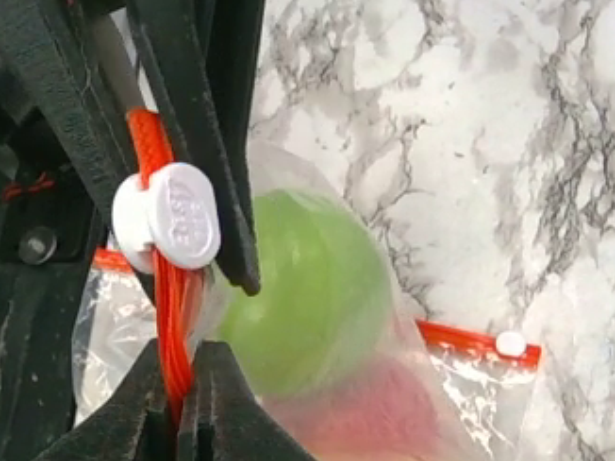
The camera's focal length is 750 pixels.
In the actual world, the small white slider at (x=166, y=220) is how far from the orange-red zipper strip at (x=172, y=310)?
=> 1.6 cm.
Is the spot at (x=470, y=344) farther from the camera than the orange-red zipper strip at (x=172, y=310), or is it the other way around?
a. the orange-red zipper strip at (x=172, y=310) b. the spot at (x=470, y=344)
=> b
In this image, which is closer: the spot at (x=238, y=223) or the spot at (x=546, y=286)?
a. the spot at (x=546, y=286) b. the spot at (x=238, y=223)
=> b
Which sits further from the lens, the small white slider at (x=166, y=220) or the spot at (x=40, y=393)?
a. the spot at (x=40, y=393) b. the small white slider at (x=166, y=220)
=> a
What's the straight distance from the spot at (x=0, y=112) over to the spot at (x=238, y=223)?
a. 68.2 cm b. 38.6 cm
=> b
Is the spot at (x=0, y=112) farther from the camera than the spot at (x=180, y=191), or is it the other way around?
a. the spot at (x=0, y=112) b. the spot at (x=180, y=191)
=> a
